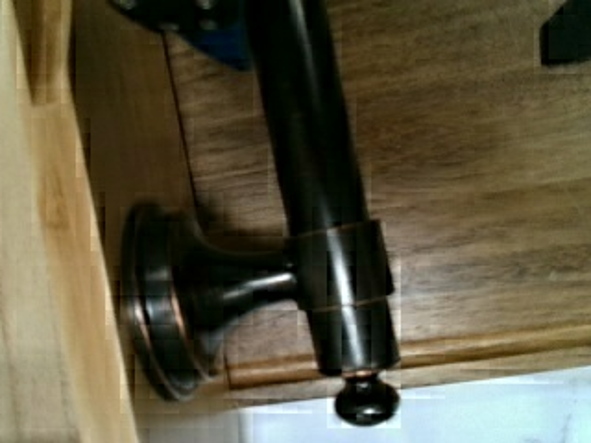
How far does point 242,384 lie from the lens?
21.4 cm

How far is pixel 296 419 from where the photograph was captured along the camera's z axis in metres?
0.223

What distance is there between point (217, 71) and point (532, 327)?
149mm

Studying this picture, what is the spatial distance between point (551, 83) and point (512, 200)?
0.044 meters

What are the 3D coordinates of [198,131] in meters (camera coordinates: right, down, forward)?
(-0.037, -0.034, 0.215)

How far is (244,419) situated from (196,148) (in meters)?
0.107

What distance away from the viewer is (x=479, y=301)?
0.207 metres

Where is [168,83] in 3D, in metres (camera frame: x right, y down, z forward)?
(-0.048, -0.052, 0.213)

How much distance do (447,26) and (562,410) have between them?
5.82 inches

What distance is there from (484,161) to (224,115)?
0.097 meters

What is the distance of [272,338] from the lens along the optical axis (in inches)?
8.40

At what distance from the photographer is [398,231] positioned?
0.686 ft

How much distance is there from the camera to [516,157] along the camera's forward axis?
0.676ft

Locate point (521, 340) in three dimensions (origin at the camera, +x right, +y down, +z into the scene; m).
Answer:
(0.081, 0.043, 0.206)

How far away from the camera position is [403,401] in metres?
0.220

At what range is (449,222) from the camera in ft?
0.681

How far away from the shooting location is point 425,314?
8.22 inches

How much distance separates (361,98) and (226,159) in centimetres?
5.5
